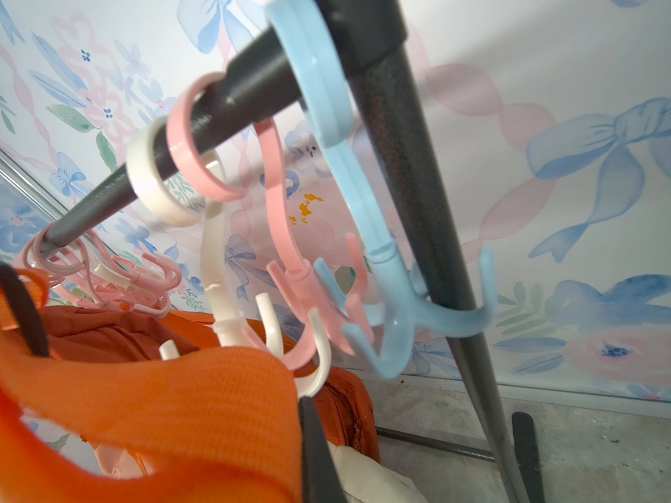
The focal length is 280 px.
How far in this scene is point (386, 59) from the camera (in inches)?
2.82

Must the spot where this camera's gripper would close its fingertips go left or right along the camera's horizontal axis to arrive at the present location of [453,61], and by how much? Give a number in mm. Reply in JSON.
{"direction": "right", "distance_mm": 113}

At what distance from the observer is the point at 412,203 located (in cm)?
9.7

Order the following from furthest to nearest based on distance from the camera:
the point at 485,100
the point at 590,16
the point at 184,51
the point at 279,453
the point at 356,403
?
the point at 356,403 → the point at 184,51 → the point at 485,100 → the point at 590,16 → the point at 279,453

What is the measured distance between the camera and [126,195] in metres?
0.126

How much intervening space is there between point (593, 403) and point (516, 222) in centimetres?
33.4

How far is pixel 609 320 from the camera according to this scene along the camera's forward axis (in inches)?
15.48

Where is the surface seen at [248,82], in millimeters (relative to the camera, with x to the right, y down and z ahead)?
(-25, -44, 76)

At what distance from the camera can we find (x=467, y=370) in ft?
0.522

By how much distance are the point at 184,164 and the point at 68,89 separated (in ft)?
1.747

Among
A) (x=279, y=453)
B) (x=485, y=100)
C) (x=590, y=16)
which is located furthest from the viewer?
(x=485, y=100)

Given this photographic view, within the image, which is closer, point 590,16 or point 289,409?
point 289,409

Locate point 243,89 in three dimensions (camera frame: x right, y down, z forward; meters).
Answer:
(-0.026, -0.043, 0.077)

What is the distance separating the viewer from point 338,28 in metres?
0.068

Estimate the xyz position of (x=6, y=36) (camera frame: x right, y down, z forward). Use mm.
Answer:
(-495, -304, 364)

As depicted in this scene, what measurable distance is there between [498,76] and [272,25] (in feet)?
0.862

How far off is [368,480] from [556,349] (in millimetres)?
323

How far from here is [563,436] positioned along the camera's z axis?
1.497ft

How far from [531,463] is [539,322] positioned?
0.186 meters

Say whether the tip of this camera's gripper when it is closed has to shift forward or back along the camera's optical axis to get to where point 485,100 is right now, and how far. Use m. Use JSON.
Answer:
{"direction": "forward", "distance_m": 0.182}

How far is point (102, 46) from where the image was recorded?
339 millimetres

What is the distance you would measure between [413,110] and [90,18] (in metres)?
0.474

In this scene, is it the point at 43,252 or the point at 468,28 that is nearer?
the point at 43,252

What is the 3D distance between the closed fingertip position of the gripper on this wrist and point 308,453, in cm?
2.4

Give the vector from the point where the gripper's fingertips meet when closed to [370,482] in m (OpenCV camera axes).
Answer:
(0.053, 0.224, 0.272)

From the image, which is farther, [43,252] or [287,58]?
[43,252]

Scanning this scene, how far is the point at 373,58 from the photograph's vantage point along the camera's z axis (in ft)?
0.233
